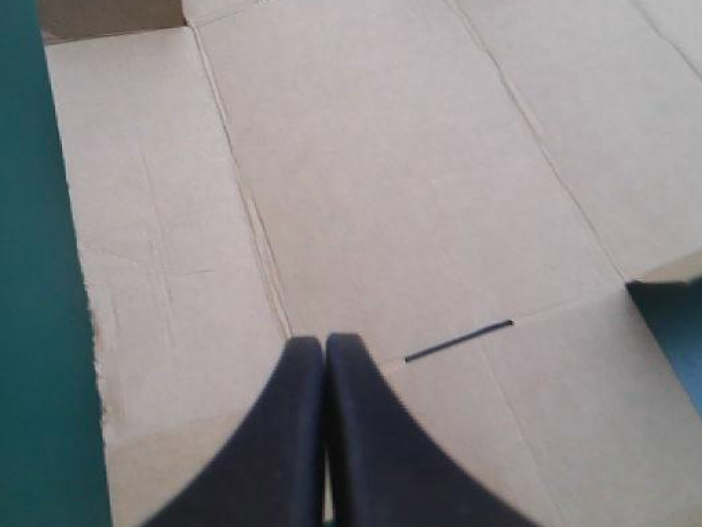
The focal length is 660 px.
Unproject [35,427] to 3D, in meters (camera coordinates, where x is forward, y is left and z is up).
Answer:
(0.368, 0.173, -0.090)

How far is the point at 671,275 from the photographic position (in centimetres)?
34.4

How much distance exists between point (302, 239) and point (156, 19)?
0.661ft

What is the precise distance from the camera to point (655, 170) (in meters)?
0.369

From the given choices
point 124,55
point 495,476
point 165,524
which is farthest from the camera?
point 124,55

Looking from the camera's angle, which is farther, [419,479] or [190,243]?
[190,243]

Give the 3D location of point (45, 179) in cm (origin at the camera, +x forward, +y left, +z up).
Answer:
(42.4, 19.9, 5.4)

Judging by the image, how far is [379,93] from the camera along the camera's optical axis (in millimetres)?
412

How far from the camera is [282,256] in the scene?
382mm

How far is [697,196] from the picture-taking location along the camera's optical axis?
14.21 inches

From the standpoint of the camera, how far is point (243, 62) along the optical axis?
0.435 meters

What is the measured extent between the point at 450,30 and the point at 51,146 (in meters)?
0.273

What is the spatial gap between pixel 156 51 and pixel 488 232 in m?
0.259

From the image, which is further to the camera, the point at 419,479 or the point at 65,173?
the point at 65,173

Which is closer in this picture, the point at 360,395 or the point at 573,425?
the point at 360,395

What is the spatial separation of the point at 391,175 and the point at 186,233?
0.415 feet

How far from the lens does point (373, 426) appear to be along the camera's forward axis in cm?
8.7

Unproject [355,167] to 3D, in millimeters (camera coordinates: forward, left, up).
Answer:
(396, -2, 57)

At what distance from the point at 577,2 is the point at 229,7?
230 millimetres

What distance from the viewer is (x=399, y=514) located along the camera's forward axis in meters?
0.069

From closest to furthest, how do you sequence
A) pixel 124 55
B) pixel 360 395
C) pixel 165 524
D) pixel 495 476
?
pixel 165 524 < pixel 360 395 < pixel 495 476 < pixel 124 55

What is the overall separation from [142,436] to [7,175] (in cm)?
20.3

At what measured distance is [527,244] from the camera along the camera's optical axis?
365 mm
